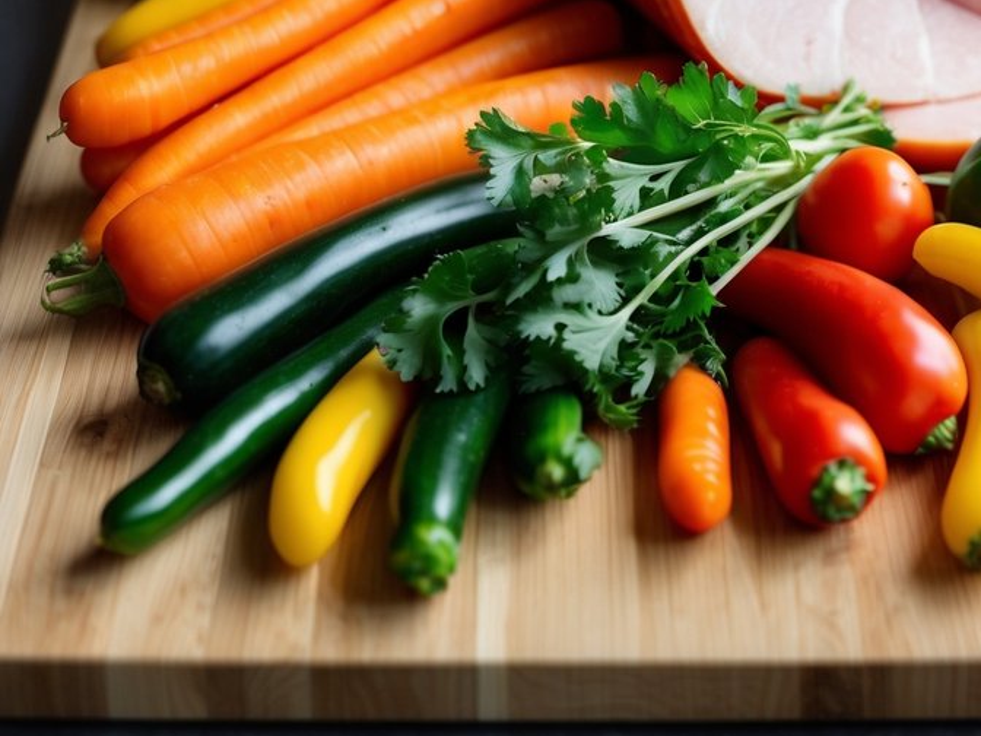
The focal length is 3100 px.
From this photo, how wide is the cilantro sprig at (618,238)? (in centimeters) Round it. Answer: about 9 centimeters
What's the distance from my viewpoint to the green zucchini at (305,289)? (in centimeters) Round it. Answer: about 80 centimeters
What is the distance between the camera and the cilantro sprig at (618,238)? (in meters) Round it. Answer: about 0.79 meters
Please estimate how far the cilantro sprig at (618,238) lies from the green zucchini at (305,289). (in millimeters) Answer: about 83 millimeters
